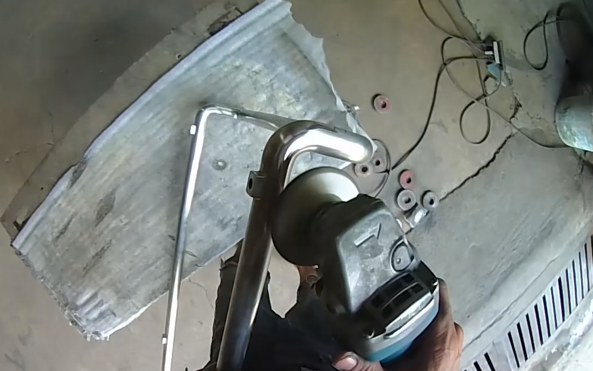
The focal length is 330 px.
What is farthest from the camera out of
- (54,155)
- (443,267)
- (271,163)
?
(443,267)

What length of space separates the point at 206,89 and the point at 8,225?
0.639 metres

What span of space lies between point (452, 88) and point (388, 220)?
139.4cm

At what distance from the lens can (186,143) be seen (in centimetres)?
65.6

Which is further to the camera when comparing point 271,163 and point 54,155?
point 54,155

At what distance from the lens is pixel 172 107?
0.649 meters

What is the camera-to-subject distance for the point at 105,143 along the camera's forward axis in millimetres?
648

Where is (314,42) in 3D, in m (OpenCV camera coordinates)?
(0.042, -0.282, 0.613)

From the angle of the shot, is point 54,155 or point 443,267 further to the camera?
point 443,267

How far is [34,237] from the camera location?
2.153 feet

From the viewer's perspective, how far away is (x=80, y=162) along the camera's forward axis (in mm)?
647

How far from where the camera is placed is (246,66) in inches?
25.48

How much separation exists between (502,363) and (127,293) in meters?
2.111

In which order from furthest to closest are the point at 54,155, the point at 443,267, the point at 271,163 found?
the point at 443,267
the point at 54,155
the point at 271,163

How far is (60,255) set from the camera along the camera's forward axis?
2.207 feet

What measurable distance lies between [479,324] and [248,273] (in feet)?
5.190

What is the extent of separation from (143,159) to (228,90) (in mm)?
232

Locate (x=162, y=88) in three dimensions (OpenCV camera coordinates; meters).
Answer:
(-0.268, -0.214, 0.640)

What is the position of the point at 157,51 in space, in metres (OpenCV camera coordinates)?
(-0.277, -0.298, 0.625)

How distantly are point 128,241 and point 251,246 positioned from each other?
546mm

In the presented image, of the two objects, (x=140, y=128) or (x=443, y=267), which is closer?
(x=140, y=128)

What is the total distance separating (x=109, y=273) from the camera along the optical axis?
2.244 feet

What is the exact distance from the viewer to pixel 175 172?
66.8 cm
